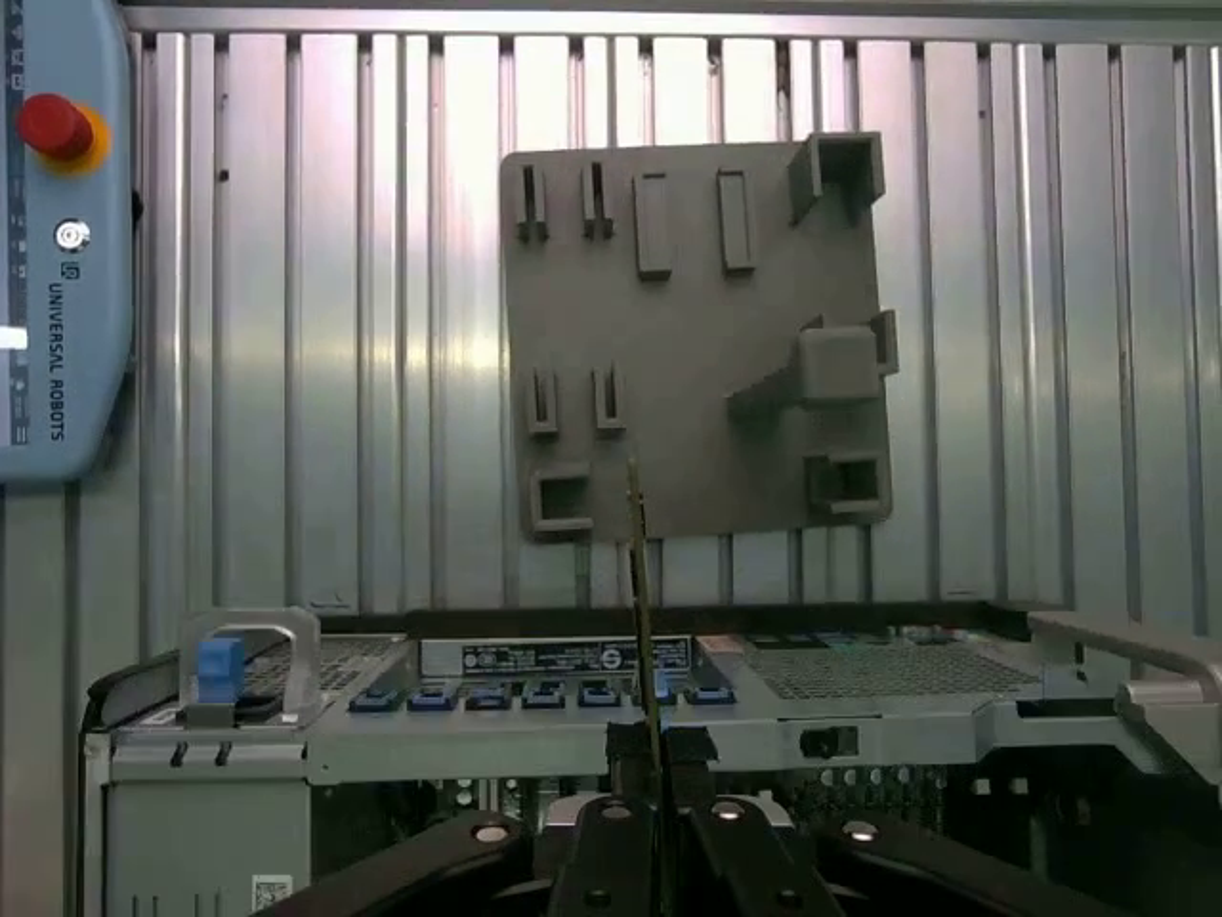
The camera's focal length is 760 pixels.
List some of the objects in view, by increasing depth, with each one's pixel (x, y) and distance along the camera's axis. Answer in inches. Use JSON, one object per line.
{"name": "gray metal server chassis", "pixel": [184, 822], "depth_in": 9.6}
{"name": "gray plastic fixture plate", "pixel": [711, 316], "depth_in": 16.4}

